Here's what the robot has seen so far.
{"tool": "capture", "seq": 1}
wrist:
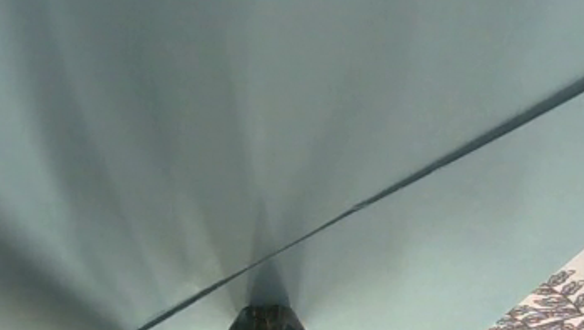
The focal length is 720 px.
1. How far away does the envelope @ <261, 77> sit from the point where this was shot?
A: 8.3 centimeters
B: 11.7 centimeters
B
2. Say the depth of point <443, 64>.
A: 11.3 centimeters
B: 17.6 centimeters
A
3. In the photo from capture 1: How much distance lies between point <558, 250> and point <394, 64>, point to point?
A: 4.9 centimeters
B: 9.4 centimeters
A
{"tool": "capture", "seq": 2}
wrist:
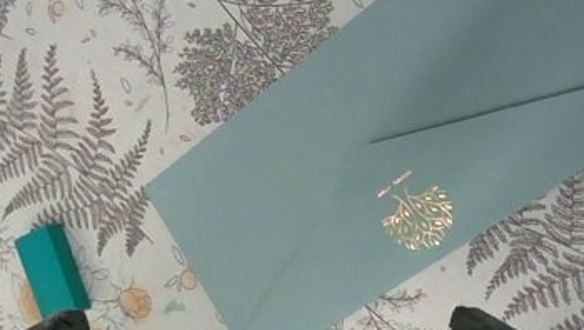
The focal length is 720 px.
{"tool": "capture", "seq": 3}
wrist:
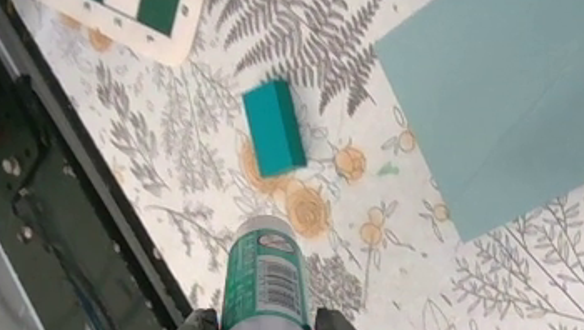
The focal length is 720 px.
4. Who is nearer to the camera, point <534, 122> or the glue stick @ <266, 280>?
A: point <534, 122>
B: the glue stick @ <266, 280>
B
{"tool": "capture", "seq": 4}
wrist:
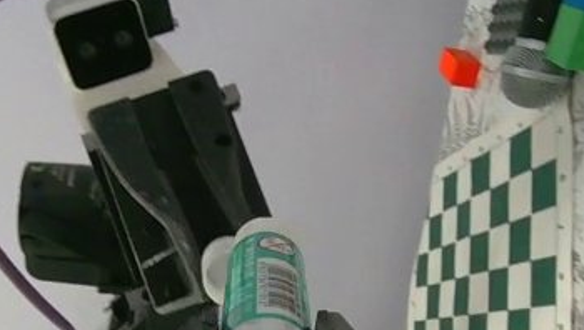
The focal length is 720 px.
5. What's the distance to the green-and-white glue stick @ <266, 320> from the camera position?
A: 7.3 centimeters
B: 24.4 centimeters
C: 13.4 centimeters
C
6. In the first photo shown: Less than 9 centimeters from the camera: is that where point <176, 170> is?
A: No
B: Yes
A
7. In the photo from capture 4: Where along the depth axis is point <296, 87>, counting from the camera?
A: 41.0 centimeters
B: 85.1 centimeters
B
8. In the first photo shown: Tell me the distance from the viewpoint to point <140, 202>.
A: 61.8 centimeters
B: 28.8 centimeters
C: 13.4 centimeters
C
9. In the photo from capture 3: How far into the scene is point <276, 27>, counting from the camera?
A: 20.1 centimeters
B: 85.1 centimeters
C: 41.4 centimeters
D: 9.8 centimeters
C
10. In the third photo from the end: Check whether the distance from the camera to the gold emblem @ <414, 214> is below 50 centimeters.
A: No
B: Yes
B
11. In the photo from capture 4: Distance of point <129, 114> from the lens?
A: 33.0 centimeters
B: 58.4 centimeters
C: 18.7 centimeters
A
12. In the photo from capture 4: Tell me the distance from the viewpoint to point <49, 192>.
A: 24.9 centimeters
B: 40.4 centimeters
B
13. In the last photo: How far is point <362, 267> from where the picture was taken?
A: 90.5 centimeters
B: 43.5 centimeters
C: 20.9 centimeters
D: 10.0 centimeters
A
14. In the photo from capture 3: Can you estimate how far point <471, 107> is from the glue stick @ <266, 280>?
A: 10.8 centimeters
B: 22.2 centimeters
B
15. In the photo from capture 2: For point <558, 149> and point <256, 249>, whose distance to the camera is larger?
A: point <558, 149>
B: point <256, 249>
B
